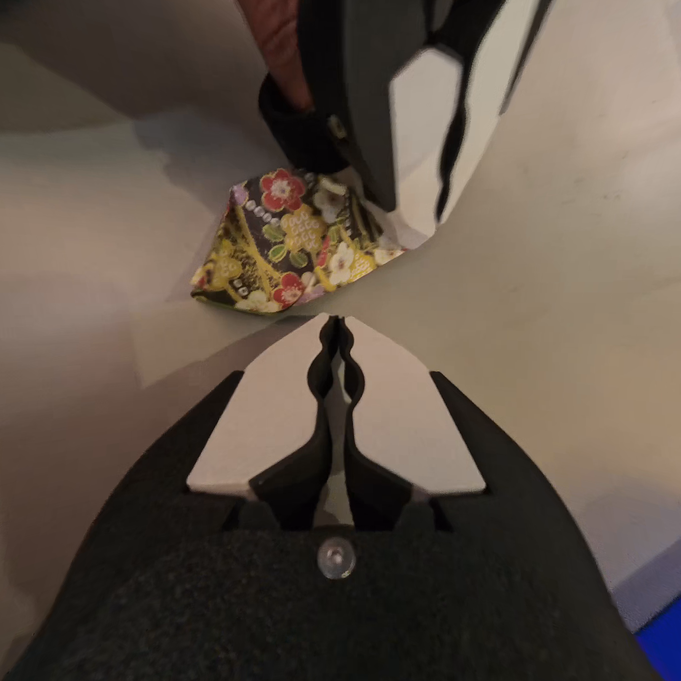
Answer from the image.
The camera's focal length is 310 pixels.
Is the paper seen at (290, 248) at a shallower depth than pixel (310, 87)?
A: Yes
B: No
B

Is the bare tabletop seen at (548, 296) at a shallower depth than pixel (579, 537)?
A: Yes
B: No
B

Is pixel (574, 497) at a shallower depth than pixel (156, 208)?
A: No
B: Yes
A

Is pixel (483, 540) at a shallower depth than pixel (279, 294)?
A: Yes
B: No
A

